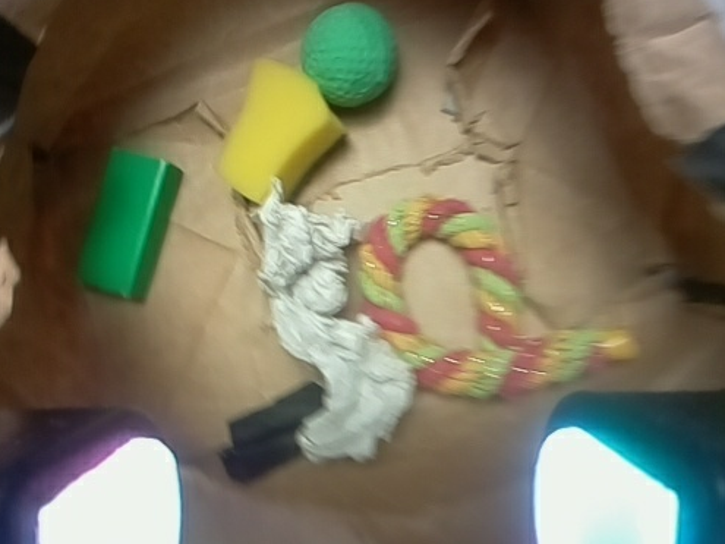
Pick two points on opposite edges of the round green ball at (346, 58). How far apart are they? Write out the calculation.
Real size ~ 3.8 cm
Endpoints: (315, 82), (390, 25)
Size in the image = sqrt((390 - 315)**2 + (82 - 25)**2) = 94 px
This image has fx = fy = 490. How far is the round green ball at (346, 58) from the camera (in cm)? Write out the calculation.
Distance = focal length * real size / size in the image = 490 * 3.8 / 94 = 19.8 cm
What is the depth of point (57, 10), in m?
0.160
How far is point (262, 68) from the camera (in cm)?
19.5
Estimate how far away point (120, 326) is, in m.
0.215
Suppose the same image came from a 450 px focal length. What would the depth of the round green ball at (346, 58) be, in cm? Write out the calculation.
Distance = focal length * real size / size in the image = 450 * 3.8 / 94 = 18.2 cm
